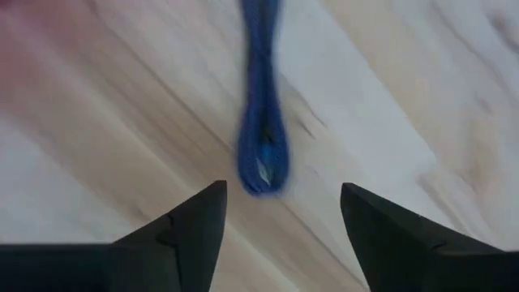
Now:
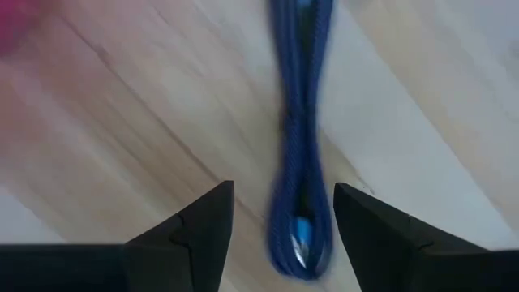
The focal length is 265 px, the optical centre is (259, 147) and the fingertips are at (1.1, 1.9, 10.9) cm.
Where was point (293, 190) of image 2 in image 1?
[255, 120]
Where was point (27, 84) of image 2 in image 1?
[26, 33]
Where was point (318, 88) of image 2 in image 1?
[275, 31]
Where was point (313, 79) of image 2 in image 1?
[270, 24]
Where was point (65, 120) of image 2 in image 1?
[64, 68]
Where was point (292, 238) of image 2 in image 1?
[257, 162]
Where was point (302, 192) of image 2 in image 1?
[263, 123]
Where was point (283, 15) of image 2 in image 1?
out of view
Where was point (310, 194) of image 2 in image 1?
[270, 124]
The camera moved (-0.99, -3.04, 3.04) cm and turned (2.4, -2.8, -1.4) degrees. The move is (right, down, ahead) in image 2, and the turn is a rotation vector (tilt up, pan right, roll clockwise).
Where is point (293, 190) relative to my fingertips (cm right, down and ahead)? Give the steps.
In image 1: (255, 120)
Lens distortion: small
With the camera's turn undone = (255, 120) rotated by (-2.4, 2.8, 1.4) degrees = (268, 131)
Parallax in y = 131 − 190 = -59 px
Pixels from centre = 131 − 147 = -16 px
Depth = (focal length × move down − pixels from centre × move ahead) ÷ parallax = (265 × (-3.04) − (-16) × 3.04) ÷ (-59) = (-805.6 − (-48.64)) ÷ (-59) = -756.96 ÷ (-59) = 12.8 cm
Right of the camera = (x − centre x) × depth ÷ focal length = (293 − 259) × 12.8 ÷ 265 = 1.6 cm
Down from the camera = (y − centre y) × depth ÷ focal length = (190 − 147) × 12.8 ÷ 265 = 2.1 cm
Offset = (right, down, depth) − fingertips = (1.6, 2.1, 12.8) − (1.1, 1.9, 10.9) = (0.5, 0.2, 1.9) cm
Would the fingertips close on that exact spot? no
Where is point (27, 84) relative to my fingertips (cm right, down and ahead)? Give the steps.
In image 1: (26, 33)
Lens distortion: small
With the camera's turn undone = (26, 33) rotated by (-2.4, 2.8, 1.4) degrees = (54, 45)
Parallax in y = 45 − 84 = -39 px
Pixels from centre = 45 − 147 = -102 px
Depth = (focal length × move down − pixels from centre × move ahead) ÷ parallax = (265 × (-3.04) − (-102) × 3.04) ÷ (-39) = (-805.6 − (-310.08)) ÷ (-39) = -495.52 ÷ (-39) = 12.7 cm
Right of the camera = (x − centre x) × depth ÷ focal length = (27 − 259) × 12.7 ÷ 265 = -11.1 cm
Down from the camera = (y − centre y) × depth ÷ focal length = (84 − 147) × 12.7 ÷ 265 = -3.0 cm
Offset = (right, down, depth) − fingertips = (-11.1, -3.0, 12.7) − (1.1, 1.9, 10.9) = (-12.2, -4.9, 1.8) cm
Would the fingertips close on that exact spot? no
